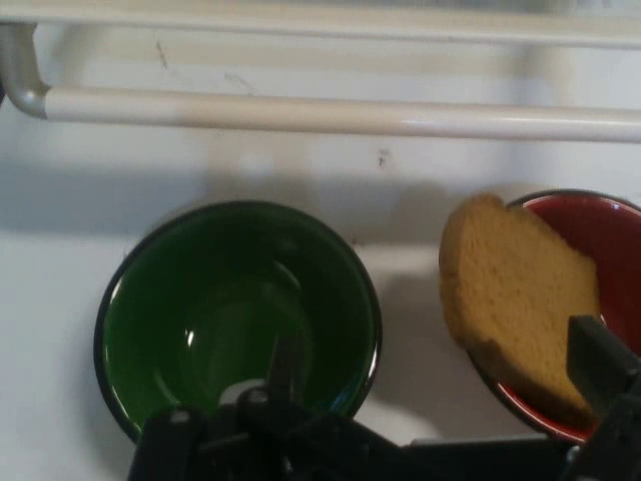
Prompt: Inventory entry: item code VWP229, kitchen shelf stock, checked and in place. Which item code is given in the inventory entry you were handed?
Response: VWP229

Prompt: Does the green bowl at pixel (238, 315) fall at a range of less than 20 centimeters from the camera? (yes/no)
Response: no

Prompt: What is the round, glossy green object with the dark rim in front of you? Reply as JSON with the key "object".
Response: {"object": "bowl"}

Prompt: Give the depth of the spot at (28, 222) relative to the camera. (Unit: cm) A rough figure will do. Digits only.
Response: 42

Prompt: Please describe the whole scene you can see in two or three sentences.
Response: A green bowl and a red bowl sit on a white surface, and the red one has a tan, bread-like slice resting in it. Pale, glossy rails run across the top of the view. Black gripper parts show along the bottom and right edges.

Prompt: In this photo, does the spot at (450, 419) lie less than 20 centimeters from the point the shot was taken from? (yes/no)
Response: no

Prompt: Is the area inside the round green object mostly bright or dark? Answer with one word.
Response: Dark

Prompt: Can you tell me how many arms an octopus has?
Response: An octopus has eight arms.

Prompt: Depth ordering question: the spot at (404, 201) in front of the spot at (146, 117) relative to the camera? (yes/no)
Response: no

